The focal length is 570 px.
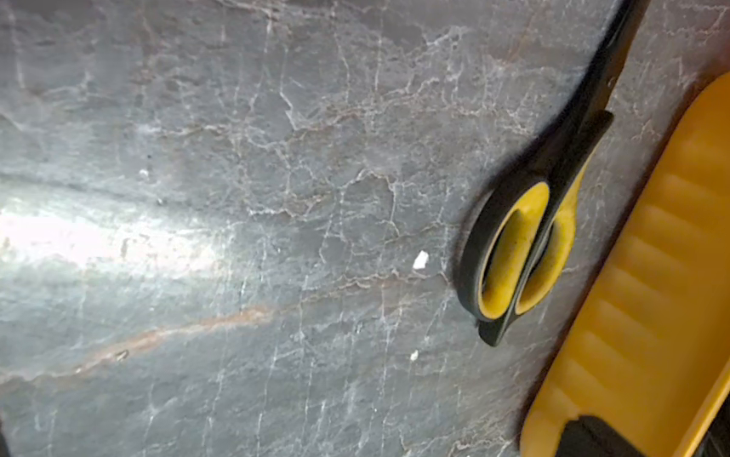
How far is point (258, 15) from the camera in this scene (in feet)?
0.42

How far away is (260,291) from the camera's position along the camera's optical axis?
0.562ft

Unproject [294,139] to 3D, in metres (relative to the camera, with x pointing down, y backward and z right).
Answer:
(-0.023, -0.152, -0.019)

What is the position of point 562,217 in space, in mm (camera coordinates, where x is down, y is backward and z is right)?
(-6, -244, 76)

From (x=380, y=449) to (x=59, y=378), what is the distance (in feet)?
0.48

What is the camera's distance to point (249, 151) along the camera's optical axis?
5.70 inches

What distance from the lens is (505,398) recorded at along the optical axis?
30.9 centimetres

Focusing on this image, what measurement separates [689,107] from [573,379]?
5.19 inches

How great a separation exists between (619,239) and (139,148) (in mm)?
242

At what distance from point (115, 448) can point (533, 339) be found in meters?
0.20

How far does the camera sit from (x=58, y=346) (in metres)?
0.14

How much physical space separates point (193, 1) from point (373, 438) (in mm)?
185

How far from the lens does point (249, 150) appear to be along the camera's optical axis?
5.70 inches

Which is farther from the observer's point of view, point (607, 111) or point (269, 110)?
point (607, 111)

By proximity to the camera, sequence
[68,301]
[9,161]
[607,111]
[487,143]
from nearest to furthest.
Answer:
[9,161], [68,301], [487,143], [607,111]

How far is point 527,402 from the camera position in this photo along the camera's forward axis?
0.33 meters

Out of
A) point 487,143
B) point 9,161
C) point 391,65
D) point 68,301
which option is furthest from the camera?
point 487,143

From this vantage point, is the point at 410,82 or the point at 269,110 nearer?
the point at 269,110

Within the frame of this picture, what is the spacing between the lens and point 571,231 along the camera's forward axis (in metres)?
0.25

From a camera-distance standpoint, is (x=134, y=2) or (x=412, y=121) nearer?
(x=134, y=2)

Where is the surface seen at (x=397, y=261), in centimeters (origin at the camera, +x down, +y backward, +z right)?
(0.9, -20.6, 1.0)

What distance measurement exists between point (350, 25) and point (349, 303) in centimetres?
9.0

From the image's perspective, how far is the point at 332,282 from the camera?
189 millimetres
